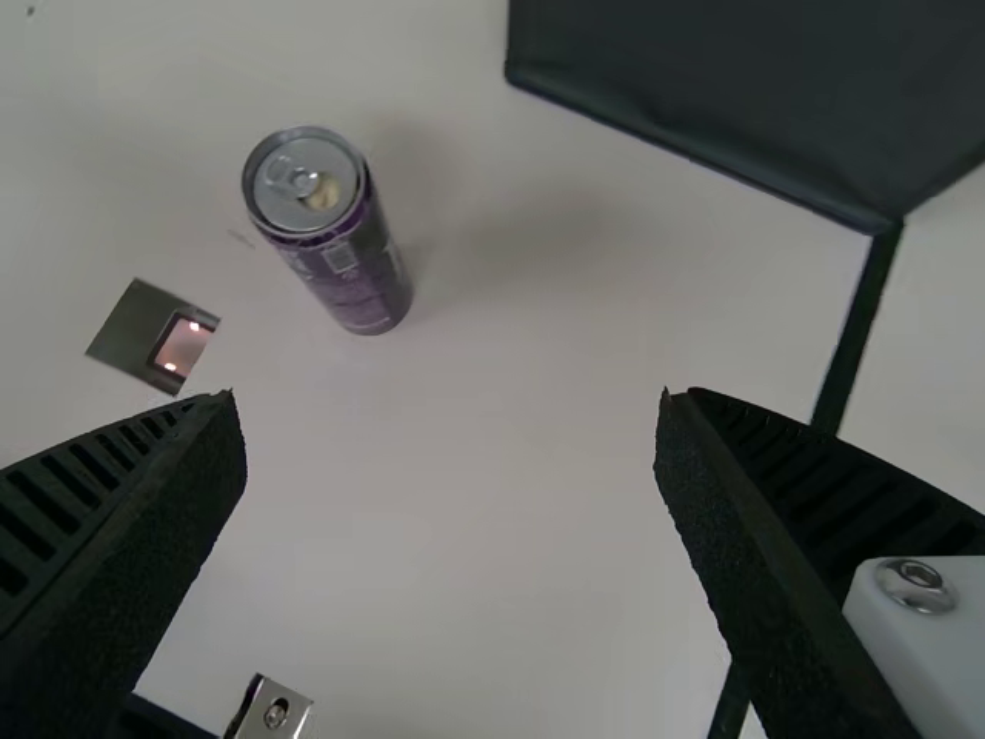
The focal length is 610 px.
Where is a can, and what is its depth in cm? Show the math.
Position in the image: (313, 203)
Endpoints: (279, 251), (382, 213)
Apparent size = √((382 - 279)² + (251 - 213)²) = 110 px
Actual size ≈ 4.9 cm
Distance = focal length · actual size / apparent size = 610 · 4.9 / 110 = 27.2 cm
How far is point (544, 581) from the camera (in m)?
0.367
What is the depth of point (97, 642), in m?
0.071
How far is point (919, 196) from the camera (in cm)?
37.5
